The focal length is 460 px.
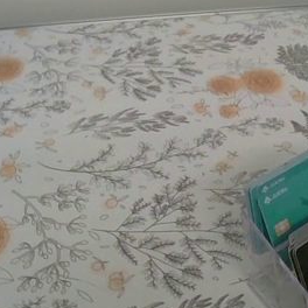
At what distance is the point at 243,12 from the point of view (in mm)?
549

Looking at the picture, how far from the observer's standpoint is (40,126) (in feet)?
1.415

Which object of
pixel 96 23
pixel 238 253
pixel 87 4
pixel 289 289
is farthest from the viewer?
pixel 87 4

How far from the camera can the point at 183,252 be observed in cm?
33.6

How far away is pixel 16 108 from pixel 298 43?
304 mm

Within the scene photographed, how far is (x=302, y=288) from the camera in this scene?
0.254 meters

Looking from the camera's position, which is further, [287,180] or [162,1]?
[162,1]

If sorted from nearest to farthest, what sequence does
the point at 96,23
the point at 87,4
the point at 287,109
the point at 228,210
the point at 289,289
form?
the point at 289,289, the point at 228,210, the point at 287,109, the point at 96,23, the point at 87,4

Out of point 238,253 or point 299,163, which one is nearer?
point 299,163

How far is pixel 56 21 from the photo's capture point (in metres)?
0.604

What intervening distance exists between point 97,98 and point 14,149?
0.092m

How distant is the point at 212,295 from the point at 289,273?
0.071 m

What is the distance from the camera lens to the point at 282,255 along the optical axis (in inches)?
10.61

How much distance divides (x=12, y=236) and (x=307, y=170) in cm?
22.0

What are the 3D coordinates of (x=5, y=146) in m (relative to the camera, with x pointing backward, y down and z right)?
(-0.417, -0.006, -0.127)

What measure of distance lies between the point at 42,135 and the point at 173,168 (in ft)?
0.402

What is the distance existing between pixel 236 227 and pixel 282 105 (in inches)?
5.90

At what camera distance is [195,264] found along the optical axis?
1.080ft

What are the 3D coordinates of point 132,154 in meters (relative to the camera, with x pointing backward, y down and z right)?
(-0.404, 0.001, -0.017)

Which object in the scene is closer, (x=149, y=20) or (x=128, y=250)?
(x=128, y=250)

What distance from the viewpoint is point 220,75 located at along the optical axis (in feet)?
1.545

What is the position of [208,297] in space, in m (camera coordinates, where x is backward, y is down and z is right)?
(-0.312, 0.099, 0.038)

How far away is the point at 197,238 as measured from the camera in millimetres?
343
